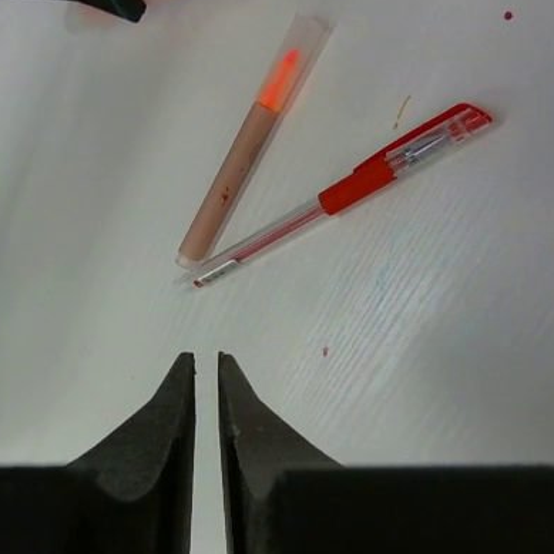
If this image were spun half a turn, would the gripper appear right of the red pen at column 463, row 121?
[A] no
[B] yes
B
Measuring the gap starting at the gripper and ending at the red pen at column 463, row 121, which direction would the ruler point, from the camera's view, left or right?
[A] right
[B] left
A
